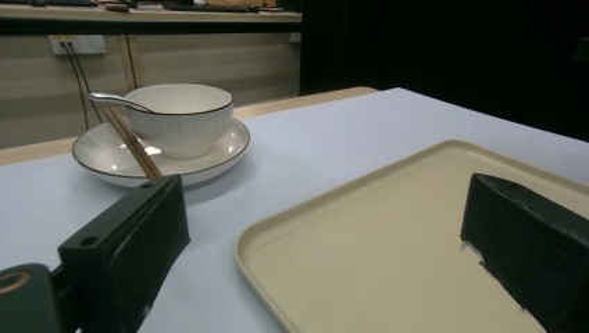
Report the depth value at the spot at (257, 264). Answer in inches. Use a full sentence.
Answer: The range from the camera to the spot at (257, 264) is 8.8 in.
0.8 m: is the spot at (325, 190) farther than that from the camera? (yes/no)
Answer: no
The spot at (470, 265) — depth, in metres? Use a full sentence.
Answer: Relative to the camera, the spot at (470, 265) sits at a depth of 0.242 m.
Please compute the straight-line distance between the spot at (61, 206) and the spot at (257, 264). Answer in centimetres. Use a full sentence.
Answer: The Euclidean distance from the spot at (61, 206) to the spot at (257, 264) measures 19.2 cm.
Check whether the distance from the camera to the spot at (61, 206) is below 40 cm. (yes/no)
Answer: yes
